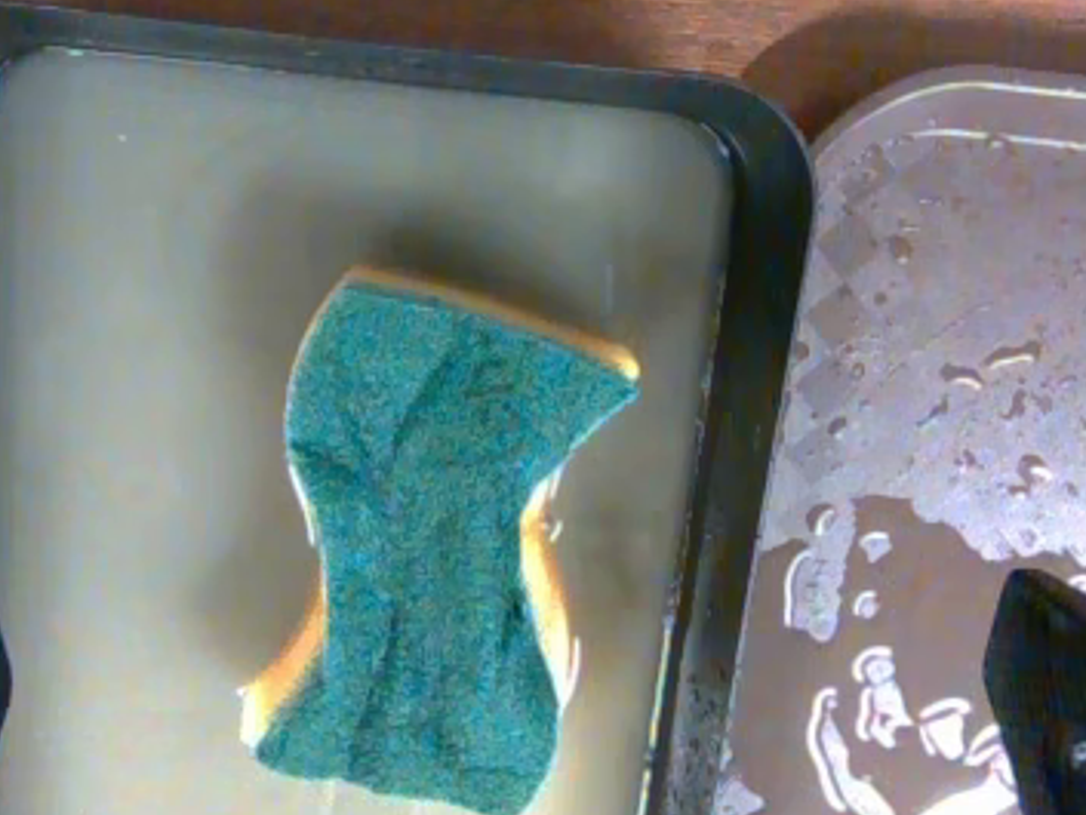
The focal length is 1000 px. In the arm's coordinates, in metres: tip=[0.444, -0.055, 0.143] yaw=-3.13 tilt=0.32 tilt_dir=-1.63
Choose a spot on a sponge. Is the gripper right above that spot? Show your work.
Sponge: at (450, 395)
Spot straight below the gripper: (486, 360)
Gap right in the picture ~ -0.008 m
Gap up in the picture ~ -0.008 m
Picture right, in the arm's axes = (cos(yaw), sin(yaw)) = (cos(-3.13), sin(-3.13)) = (-1.000, -0.012)
Picture up, in the arm's axes = (-sin(yaw), cos(yaw)) = (0.012, -1.000)
Move = gap right * picture right + gap up * picture up = -0.008 * (-1.000, -0.012) + (-0.008) * (0.012, -1.000) = (0.008, 0.008) m
Target = tip + move = (0.444, -0.055) + (0.008, 0.008) = (0.452, -0.047) m
Distance to move = sqrt(0.008**2 + 0.008**2) = 0.011 m
Lined up (within 0.02 m)? 0.011 < 0.02, so yes
